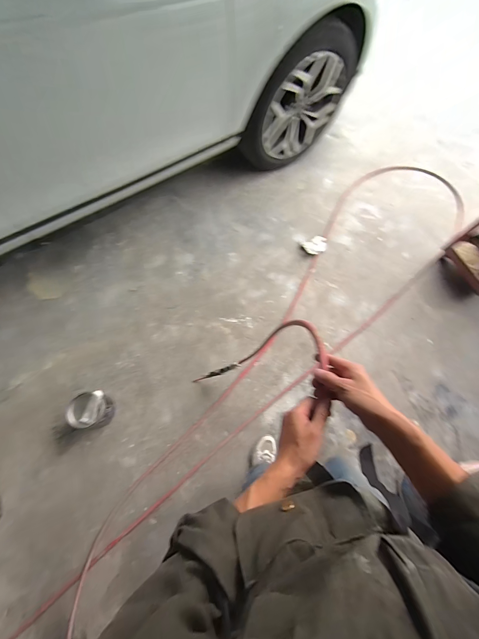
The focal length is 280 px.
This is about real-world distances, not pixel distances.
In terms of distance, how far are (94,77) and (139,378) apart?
122.5 cm

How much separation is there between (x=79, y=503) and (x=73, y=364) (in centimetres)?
64.8

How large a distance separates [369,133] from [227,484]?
7.533ft

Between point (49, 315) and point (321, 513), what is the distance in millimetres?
1674

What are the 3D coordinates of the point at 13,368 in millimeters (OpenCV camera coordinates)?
(-1232, 264, 1539)

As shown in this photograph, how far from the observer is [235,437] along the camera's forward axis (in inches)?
52.69

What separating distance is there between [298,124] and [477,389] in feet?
5.621

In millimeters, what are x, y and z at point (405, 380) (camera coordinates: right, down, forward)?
(859, 317, 1462)

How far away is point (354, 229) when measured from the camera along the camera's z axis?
1736 millimetres

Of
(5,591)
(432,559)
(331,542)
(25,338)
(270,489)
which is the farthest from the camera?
(25,338)

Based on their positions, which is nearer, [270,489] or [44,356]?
[270,489]

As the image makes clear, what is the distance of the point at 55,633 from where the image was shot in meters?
1.141

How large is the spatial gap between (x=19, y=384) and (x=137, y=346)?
632 mm

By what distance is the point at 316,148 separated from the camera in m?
1.819

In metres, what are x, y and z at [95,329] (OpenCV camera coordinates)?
(-0.780, 0.057, 1.534)

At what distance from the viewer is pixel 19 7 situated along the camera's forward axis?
2.499ft

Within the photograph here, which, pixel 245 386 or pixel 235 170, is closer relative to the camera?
pixel 245 386

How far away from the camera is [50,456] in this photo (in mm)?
1361

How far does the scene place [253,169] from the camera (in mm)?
1820

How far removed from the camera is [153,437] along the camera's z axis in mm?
1375

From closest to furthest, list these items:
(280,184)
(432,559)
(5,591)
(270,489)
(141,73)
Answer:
(432,559) < (270,489) < (141,73) < (5,591) < (280,184)

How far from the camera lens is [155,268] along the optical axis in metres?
1.607
